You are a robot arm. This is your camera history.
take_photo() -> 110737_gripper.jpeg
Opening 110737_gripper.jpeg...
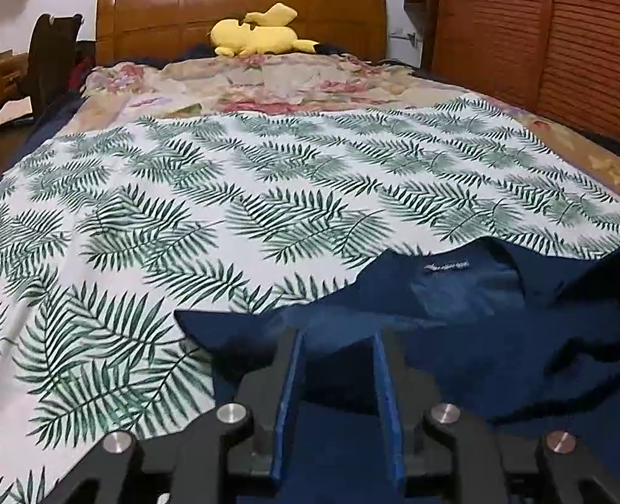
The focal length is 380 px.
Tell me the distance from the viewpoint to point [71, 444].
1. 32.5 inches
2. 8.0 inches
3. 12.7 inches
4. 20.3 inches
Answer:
2
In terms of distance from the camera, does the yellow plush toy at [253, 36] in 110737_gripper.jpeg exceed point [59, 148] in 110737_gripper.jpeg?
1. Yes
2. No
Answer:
1
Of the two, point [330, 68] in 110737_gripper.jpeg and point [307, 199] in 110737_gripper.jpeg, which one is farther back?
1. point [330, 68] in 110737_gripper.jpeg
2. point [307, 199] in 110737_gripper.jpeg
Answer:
1
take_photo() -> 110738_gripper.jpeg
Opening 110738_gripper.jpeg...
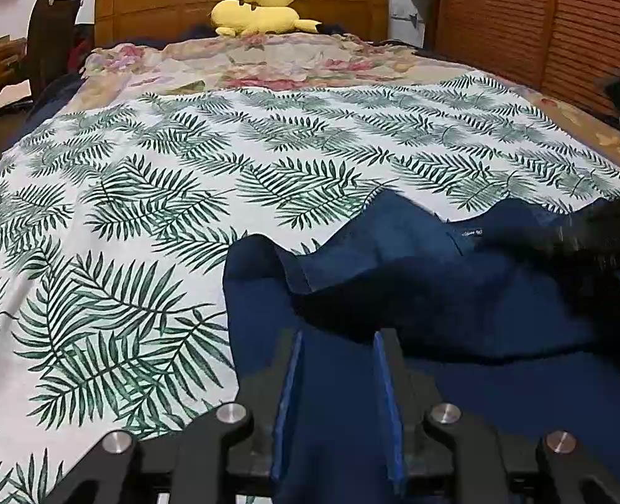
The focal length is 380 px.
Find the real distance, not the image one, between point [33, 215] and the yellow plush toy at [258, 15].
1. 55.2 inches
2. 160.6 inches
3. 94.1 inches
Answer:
1
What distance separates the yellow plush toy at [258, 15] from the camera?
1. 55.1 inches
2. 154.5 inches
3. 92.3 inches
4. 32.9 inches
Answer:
1
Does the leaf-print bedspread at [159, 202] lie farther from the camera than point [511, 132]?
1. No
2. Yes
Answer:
1
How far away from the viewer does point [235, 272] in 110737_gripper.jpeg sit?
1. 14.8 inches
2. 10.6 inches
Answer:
1
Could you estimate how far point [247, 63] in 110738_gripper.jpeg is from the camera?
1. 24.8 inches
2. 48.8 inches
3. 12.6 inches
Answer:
2
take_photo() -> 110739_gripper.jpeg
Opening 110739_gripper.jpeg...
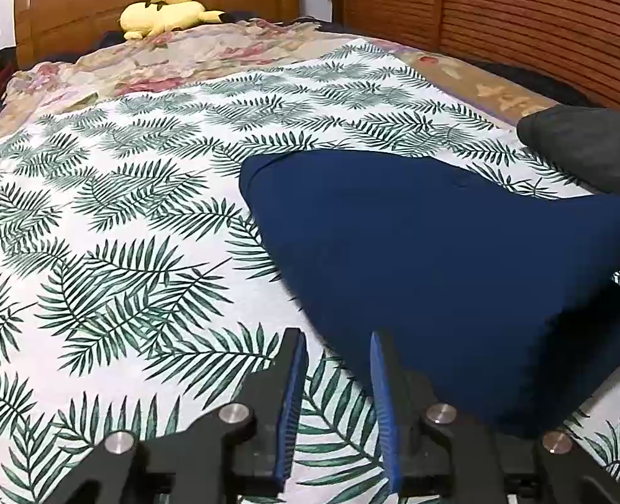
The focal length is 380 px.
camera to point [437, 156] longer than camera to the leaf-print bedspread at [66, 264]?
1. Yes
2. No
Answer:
1
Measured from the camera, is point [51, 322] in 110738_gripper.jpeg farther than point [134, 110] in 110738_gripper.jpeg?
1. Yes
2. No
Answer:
2
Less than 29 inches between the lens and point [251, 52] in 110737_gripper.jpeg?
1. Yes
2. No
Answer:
2
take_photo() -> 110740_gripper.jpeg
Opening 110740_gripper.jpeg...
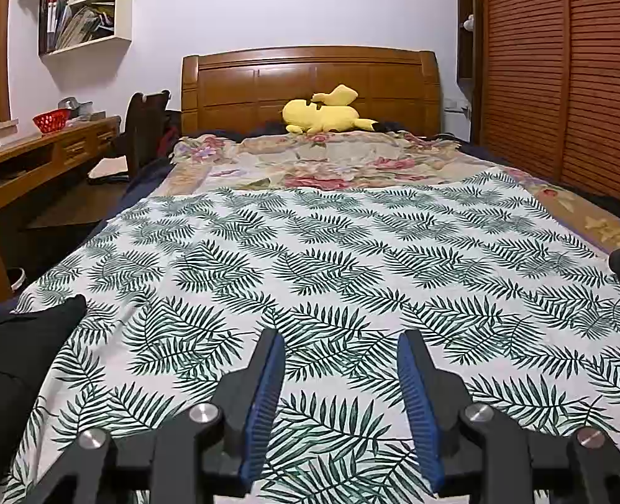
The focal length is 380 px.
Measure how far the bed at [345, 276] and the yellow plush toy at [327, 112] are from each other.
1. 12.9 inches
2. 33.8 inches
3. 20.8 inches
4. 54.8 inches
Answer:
4
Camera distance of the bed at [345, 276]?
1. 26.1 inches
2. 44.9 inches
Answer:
1
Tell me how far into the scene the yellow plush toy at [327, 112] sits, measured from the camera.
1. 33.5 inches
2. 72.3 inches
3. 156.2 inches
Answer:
2
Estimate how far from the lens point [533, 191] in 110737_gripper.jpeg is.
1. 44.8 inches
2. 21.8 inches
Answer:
2
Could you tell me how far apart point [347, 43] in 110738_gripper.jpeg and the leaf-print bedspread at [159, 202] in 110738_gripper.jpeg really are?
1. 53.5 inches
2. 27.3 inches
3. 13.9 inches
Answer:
1
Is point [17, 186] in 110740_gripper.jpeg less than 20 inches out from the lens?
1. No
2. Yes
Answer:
1
